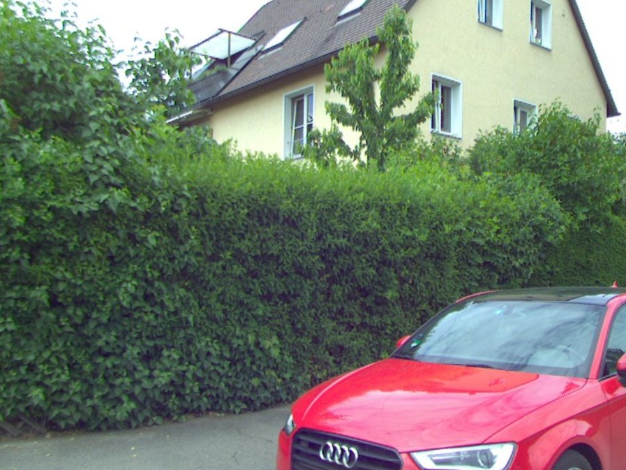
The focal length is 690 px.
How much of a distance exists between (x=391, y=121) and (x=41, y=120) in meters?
6.75

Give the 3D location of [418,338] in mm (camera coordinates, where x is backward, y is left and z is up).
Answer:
(-5011, -764, -725)

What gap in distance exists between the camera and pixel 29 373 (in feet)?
17.6

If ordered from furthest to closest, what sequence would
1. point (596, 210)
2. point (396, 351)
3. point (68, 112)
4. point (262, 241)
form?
point (596, 210)
point (262, 241)
point (68, 112)
point (396, 351)

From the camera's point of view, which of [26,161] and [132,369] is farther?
[132,369]

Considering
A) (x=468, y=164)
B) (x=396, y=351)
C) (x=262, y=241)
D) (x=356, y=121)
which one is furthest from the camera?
(x=356, y=121)

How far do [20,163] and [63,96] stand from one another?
0.76 metres

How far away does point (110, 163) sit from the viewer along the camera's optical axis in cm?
557

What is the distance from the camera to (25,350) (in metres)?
5.31

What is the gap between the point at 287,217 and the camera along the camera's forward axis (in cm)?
678

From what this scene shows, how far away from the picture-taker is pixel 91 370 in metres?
5.63

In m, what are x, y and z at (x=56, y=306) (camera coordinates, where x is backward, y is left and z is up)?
(-5.53, 2.07, -0.56)

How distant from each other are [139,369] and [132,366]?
0.32 ft

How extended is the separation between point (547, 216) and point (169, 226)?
5751 millimetres

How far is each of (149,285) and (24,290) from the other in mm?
1035

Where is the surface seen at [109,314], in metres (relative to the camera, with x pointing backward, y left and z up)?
(-5.70, 1.70, -0.64)

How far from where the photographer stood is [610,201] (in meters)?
10.3

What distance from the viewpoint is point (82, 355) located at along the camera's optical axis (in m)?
5.62

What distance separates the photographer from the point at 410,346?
5022 millimetres

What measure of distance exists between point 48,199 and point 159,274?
1.23m

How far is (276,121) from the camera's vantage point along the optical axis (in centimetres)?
1875

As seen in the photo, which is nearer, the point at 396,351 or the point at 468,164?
the point at 396,351

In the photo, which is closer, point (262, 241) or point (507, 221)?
point (262, 241)
